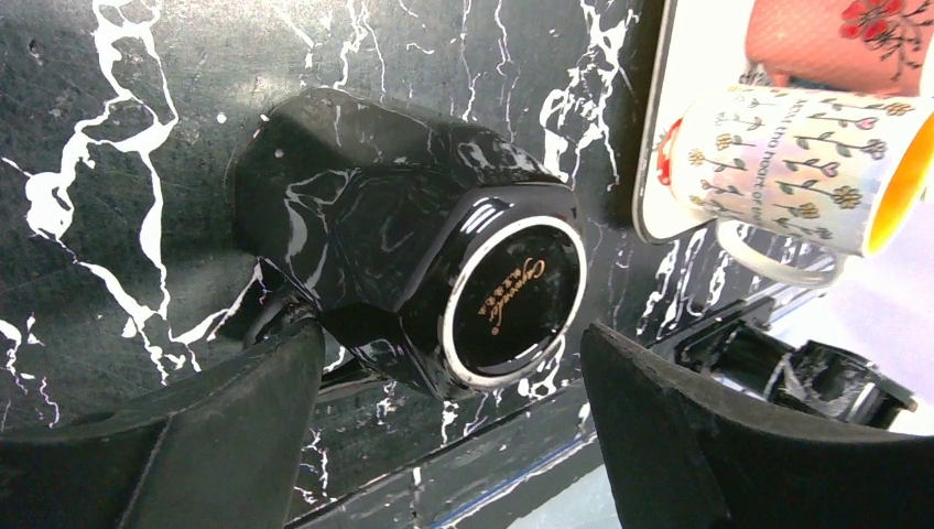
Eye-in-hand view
Which edge of the photo, left or right, is the handle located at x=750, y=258 nearer to? Answer in JSON. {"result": "right"}
Where, right or left, would the handle be in a left-right mirrored copy of the picture? Answer in JSON. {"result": "left"}
Which way should the mug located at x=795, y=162 slide to get closer to the centre of the photo, right or left? Answer in JSON. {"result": "left"}
Sweeping sideways from the photo's centre, which direction gets you to the edge without ever passing the mug, left or right? Answer in JSON. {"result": "left"}
